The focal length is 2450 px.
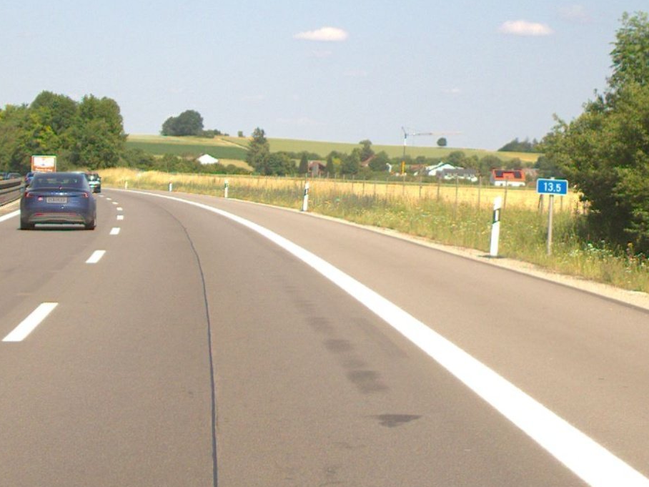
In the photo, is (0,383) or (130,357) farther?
(130,357)

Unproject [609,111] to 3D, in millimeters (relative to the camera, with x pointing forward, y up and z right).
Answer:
(50983, 2707, 5907)

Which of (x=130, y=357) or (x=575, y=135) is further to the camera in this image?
(x=575, y=135)

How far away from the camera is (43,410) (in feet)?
49.6

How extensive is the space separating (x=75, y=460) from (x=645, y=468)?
9.60 ft

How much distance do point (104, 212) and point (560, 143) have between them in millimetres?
14592

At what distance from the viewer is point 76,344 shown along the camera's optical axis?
20403mm

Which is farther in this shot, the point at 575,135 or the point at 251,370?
the point at 575,135

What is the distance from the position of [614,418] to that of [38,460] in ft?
13.2

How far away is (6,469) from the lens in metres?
12.2

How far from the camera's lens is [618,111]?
4513 cm

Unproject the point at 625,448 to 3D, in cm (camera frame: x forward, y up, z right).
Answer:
(1360, -112, 166)

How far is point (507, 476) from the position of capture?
1220 cm

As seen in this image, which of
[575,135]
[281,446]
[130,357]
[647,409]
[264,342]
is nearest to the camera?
[281,446]

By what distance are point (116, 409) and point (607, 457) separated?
356cm

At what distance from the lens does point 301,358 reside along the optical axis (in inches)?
766

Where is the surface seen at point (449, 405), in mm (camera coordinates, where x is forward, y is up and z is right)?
(15797, -1033, 805)

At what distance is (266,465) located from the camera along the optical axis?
1249cm

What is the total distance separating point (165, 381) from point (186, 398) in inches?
50.7

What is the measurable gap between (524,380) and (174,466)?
576 centimetres

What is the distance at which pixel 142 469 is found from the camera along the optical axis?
12.4 m

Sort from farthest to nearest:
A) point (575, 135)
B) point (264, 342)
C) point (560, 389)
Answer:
point (575, 135) → point (264, 342) → point (560, 389)

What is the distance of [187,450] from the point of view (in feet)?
43.4
